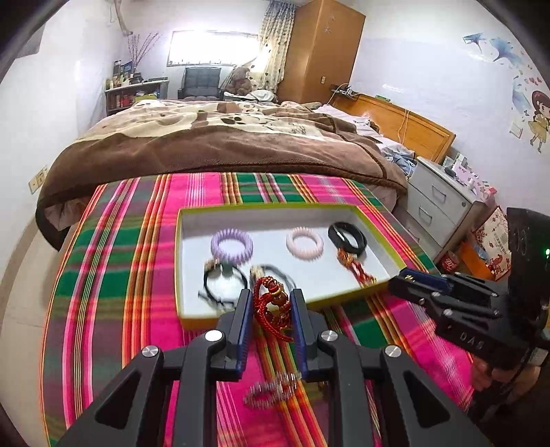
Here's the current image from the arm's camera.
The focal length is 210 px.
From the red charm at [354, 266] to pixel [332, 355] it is 8 in.
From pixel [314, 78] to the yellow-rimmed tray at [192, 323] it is 97 in.
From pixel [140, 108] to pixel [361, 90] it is 81 in.
